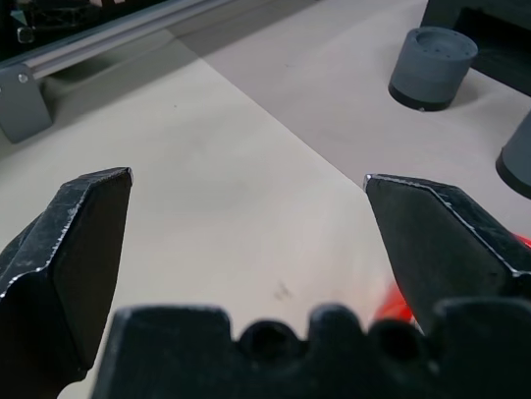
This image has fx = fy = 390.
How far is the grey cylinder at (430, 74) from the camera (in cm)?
38.1
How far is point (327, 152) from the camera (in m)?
0.351
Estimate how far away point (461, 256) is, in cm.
6.8
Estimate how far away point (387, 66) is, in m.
0.456
